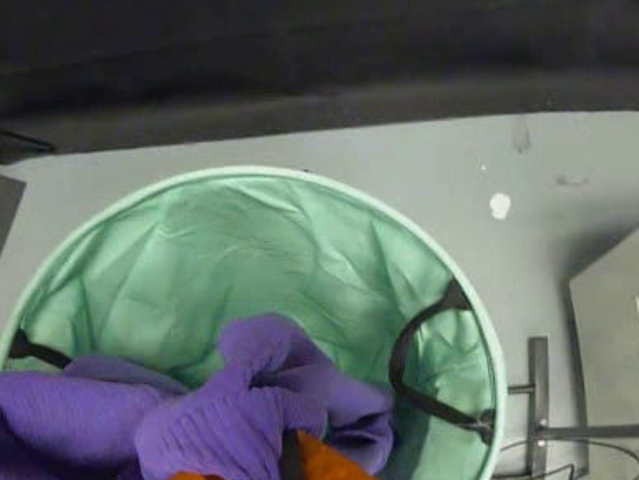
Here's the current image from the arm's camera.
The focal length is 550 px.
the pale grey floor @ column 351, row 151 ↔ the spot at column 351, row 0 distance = 36.1 centimetres
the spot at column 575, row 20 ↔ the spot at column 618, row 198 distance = 40.3 centimetres
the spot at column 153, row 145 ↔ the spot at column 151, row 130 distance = 6.0 centimetres
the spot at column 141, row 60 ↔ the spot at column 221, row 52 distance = 13.1 centimetres
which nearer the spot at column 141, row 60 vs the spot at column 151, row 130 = The spot at column 141, row 60
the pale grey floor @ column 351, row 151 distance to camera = 101.7 centimetres
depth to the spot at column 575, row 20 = 80.7 centimetres
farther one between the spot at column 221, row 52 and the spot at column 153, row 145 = The spot at column 153, row 145
